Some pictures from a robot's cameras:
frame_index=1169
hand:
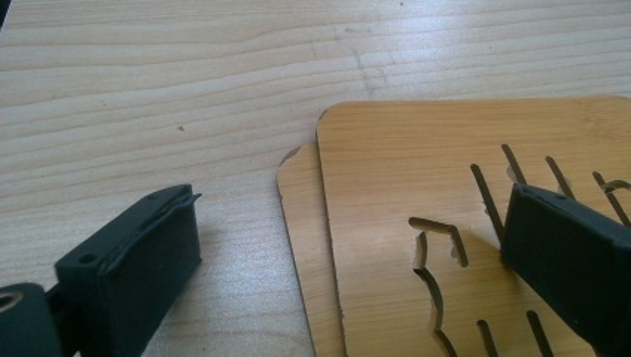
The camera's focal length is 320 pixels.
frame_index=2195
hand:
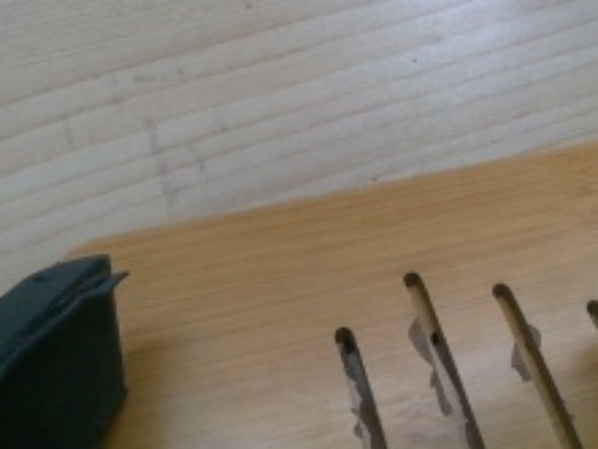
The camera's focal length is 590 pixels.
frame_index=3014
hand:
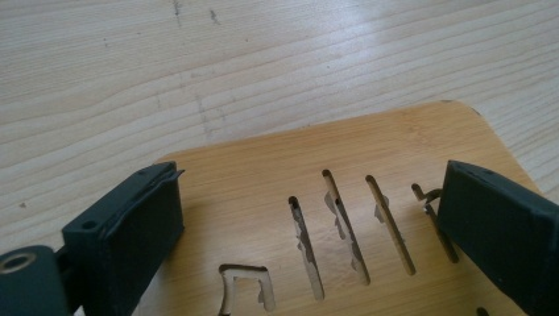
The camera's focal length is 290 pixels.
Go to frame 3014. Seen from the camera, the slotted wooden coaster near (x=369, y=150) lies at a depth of 4.5 inches.
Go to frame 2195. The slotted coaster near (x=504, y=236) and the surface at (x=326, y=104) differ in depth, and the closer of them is the slotted coaster near (x=504, y=236).
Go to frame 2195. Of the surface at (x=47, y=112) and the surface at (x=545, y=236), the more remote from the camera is the surface at (x=47, y=112).
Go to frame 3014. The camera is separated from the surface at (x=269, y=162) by 4.4 inches.
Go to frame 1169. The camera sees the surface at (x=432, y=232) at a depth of 3.9 inches.
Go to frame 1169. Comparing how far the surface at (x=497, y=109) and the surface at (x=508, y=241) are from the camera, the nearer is the surface at (x=508, y=241).
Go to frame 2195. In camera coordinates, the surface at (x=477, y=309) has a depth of 4.1 inches.
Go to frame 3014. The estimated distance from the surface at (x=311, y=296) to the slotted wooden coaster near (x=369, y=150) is 2.3 inches.
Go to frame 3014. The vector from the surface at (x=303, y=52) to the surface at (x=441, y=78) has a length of 2.9 inches.
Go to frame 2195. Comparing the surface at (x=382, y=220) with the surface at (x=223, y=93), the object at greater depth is the surface at (x=223, y=93).
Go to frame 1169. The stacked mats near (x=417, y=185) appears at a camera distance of 4.2 inches.
